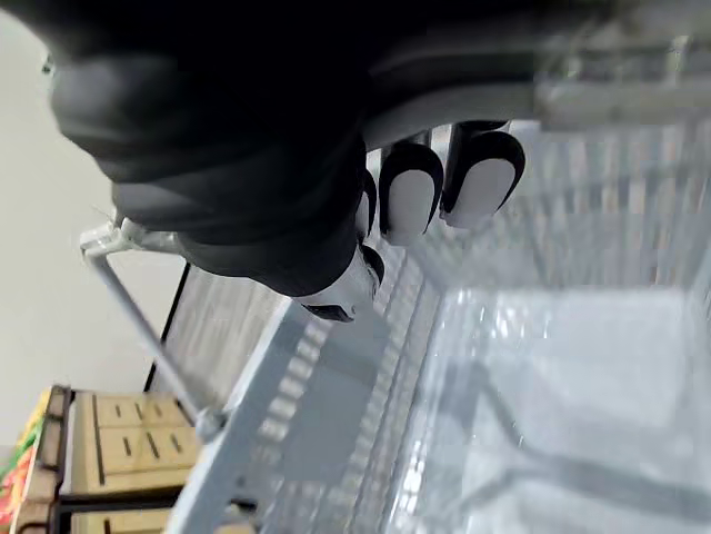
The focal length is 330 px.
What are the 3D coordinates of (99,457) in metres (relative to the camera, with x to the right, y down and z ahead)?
(-0.718, 0.519, 0.968)

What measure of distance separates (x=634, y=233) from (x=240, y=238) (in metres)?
0.273

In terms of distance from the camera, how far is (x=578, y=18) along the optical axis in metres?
0.043

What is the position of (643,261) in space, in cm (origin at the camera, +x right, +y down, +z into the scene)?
(21.6, -1.3, 24.1)

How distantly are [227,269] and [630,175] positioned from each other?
0.760 ft

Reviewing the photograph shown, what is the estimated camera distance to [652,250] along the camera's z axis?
23.1cm

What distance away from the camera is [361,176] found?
70mm

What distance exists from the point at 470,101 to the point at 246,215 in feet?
0.154

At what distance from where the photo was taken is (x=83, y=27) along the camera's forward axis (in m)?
0.037

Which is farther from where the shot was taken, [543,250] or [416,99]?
[543,250]

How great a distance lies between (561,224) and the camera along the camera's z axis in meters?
0.249

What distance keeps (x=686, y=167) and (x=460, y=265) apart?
0.183 m

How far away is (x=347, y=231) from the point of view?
0.072 metres

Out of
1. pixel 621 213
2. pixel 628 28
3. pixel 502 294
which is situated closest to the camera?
pixel 628 28

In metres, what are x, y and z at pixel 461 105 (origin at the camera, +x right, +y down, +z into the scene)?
(0.022, -0.034, 0.064)

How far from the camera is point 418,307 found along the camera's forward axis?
33.9 cm

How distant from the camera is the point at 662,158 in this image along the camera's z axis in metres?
0.175

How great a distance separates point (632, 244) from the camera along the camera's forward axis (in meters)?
0.236

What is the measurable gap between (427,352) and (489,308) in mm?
76

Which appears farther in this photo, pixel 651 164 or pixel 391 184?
pixel 651 164

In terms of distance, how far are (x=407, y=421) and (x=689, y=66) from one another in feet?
1.085

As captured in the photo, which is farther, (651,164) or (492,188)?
(651,164)

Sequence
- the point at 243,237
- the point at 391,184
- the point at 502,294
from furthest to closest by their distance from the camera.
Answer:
1. the point at 502,294
2. the point at 391,184
3. the point at 243,237
